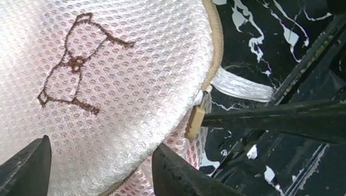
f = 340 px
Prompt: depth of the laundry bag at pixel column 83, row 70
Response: 16.7cm.

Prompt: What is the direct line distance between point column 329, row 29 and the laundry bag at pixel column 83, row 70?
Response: 30.6cm.

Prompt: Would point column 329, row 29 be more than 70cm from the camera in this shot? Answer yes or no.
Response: No.

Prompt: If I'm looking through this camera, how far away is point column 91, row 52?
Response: 16.9cm.

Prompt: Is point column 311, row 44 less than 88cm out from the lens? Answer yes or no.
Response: Yes.

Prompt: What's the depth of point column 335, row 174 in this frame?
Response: 38.8cm.

